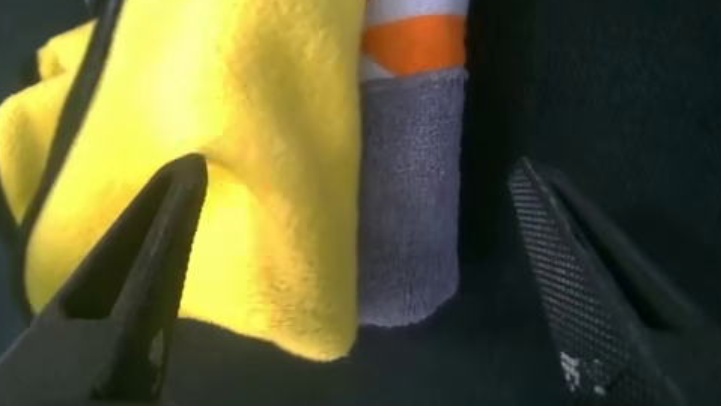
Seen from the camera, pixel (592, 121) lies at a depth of 6.9in.
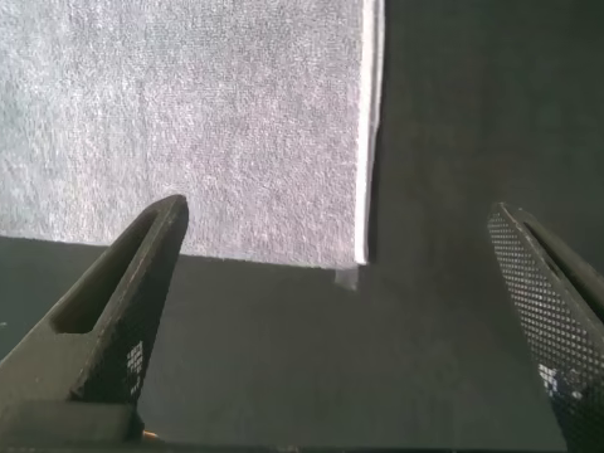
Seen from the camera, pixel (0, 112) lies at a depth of 12.0in.
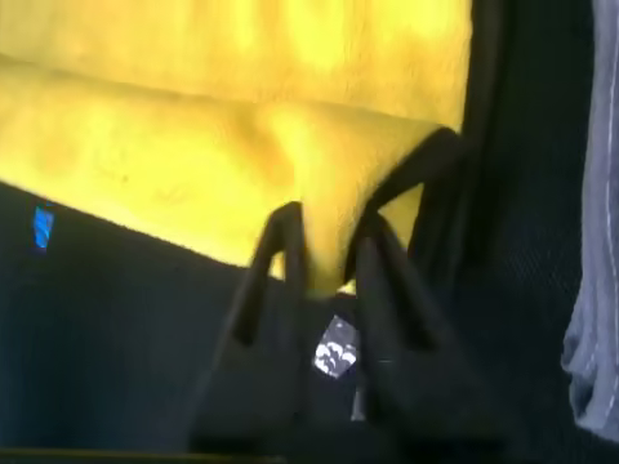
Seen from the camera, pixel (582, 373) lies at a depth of 5.5in.
